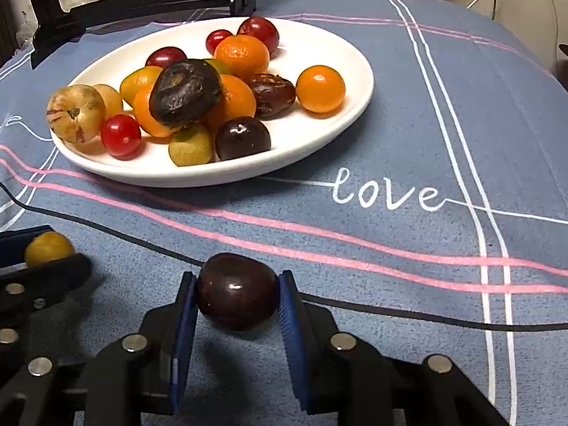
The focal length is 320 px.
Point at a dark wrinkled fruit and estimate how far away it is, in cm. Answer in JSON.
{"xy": [186, 89], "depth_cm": 16.3}
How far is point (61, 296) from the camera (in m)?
0.122
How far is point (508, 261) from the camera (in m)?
0.120
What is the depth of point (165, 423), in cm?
10.8
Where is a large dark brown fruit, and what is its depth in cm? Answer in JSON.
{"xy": [236, 289], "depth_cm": 10.7}
